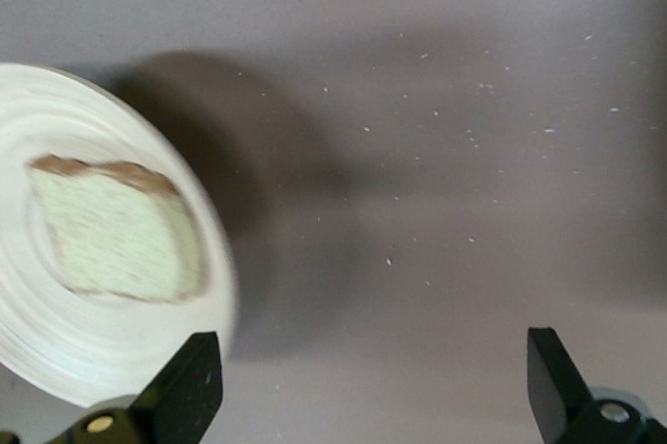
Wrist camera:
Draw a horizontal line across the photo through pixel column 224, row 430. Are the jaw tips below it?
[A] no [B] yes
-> [A] no
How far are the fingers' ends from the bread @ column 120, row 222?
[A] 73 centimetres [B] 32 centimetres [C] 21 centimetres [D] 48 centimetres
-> [B] 32 centimetres
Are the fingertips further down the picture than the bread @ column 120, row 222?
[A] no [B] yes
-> [B] yes
